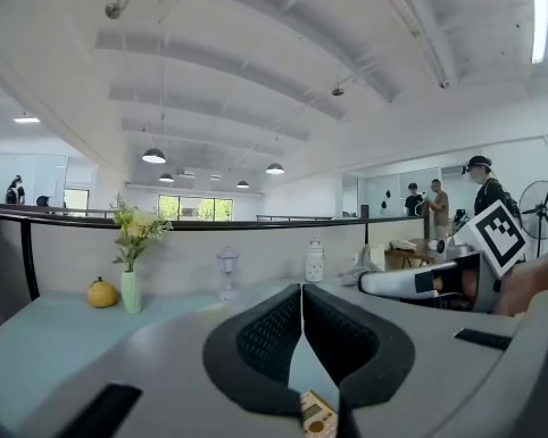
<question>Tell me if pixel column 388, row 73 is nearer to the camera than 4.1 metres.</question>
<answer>Yes.</answer>
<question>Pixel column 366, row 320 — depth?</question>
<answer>Approximately 0.06 metres.</answer>
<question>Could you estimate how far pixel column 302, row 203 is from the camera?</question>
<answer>Approximately 5.33 metres.</answer>
